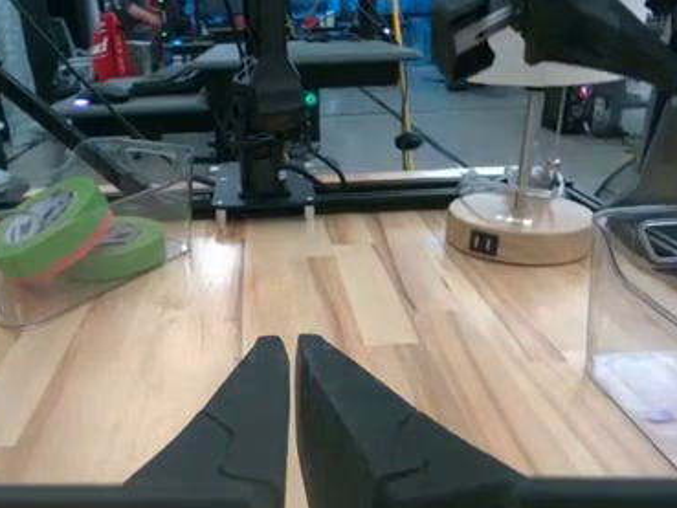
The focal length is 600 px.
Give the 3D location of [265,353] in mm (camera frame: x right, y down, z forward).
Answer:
(-12, 16, 93)

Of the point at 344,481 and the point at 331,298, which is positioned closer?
the point at 344,481

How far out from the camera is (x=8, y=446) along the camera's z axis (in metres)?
0.335

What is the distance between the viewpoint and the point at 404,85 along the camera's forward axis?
4.093 ft

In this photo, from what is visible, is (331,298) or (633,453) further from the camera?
(331,298)

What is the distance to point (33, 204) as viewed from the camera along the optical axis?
54.8 centimetres

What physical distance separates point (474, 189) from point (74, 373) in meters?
0.506

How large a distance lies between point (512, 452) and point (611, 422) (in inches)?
2.78

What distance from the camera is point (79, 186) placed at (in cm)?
53.8

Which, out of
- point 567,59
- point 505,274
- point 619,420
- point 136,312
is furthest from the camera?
point 505,274

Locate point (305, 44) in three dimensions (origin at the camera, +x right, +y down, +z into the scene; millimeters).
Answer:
(-79, -471, 1347)

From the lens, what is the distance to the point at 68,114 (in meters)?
1.164

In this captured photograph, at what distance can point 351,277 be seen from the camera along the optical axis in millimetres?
572

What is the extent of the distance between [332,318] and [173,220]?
0.747 feet

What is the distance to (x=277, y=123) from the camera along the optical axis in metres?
0.691

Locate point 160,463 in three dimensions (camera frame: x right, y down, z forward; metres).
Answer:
(-0.018, 0.021, 0.059)

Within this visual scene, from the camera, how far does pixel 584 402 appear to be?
1.333 ft

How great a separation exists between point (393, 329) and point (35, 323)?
0.300m

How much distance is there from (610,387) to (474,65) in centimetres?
22.8

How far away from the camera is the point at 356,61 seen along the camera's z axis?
1198mm

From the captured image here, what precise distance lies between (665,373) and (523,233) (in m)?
0.194

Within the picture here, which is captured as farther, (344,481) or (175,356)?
(175,356)

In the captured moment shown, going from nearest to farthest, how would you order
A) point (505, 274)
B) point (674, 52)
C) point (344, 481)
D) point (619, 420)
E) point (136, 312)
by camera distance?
point (344, 481), point (674, 52), point (619, 420), point (136, 312), point (505, 274)
